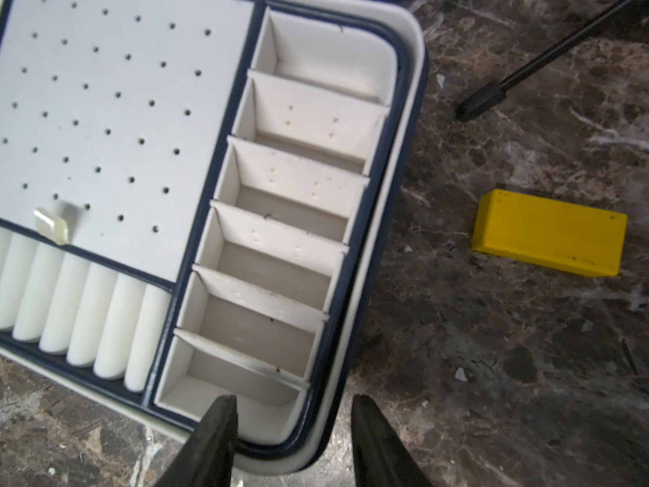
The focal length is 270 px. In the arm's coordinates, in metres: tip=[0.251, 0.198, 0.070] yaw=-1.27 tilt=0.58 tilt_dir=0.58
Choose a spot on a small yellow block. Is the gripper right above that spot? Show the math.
Small yellow block: at (568, 237)
Going straight down, the gripper lands at: (292, 405)
Gap right in the image ≈ 0.126 m
Gap up in the image ≈ 0.061 m
Image right, in the arm's axes = (cos(yaw), sin(yaw)) = (cos(-1.27), sin(-1.27)) = (0.296, -0.955)
Image up, in the arm's axes = (-sin(yaw), cos(yaw)) = (0.955, 0.296)
Move = gap right × image right + gap up × image up = 0.126 × (0.296, -0.955) + 0.061 × (0.955, 0.296) = (0.096, -0.102) m
Target = tip + move = (0.251, 0.198) + (0.096, -0.102) = (0.347, 0.096) m
Length of the move = √(0.096² + (-0.102)²) = 0.140 m
Lined up (within 0.02 m)? 0.140 ≥ 0.02, so no
